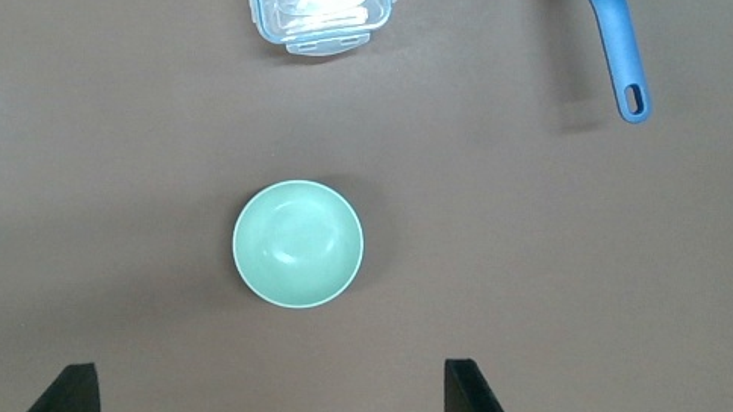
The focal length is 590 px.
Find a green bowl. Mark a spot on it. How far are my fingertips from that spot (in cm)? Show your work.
Where the fingertips would meet: at (272, 371), depth ≈ 16.4 cm
Green bowl: at (299, 240), depth ≈ 64.4 cm
Forward = object depth - fingertip depth = 64.4 - 16.4 = 48.0 cm
Right of the fingertips ≈ -0.3 cm
Down from the fingertips ≈ 3.0 cm
Straight-line distance = √(forward² + right² + down²) = √(48.0² + (-0.3)² + 3.0²) = 48.1 cm
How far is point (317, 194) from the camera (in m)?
0.633
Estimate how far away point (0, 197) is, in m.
0.645
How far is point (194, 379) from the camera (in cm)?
66.4
